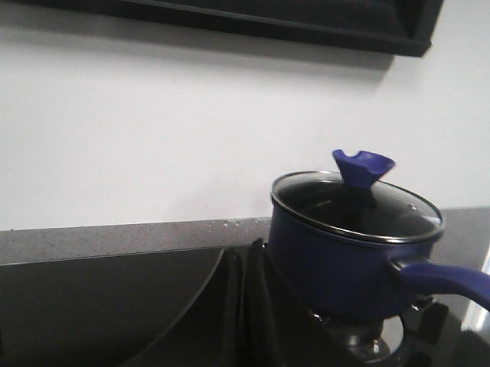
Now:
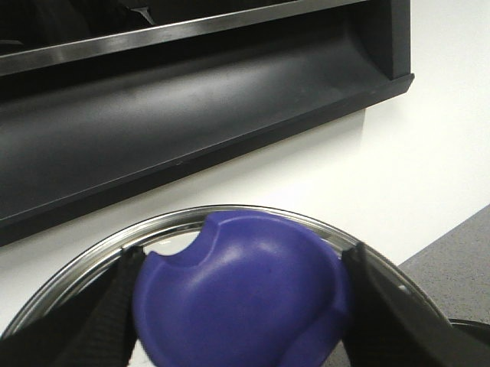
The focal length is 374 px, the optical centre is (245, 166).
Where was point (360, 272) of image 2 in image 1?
on the gripper
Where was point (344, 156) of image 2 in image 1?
[357, 98]
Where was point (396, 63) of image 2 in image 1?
[420, 25]
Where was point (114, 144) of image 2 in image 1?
out of view
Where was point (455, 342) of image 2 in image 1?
on the gripper
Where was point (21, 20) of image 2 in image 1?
out of view
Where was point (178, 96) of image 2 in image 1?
out of view
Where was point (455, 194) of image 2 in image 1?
[445, 183]
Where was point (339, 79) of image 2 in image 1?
[371, 22]
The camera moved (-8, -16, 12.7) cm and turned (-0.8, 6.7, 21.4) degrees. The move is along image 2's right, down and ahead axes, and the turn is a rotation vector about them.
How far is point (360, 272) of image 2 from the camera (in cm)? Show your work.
In image 1: it moves with the camera, so can't triangulate
Estimated depth ≈ 9.3 cm
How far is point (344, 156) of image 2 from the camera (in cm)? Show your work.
In image 1: (357, 98)
Lens distortion: small
Without the rotation = (357, 98) rotated by (0.8, -6.7, -21.4) degrees = (280, 67)
Shift in y = 67 - 156 = -89 px
Pixels from centre = 67 - 166 = -99 px
Depth = (focal length × move down - pixels from centre × move ahead) / shift = (374 × (-16) - (-99) × 12.7) / (-89) = (-5984 - (-1257.3)) / (-89) = -4726.7 / (-89) = 53.1 cm
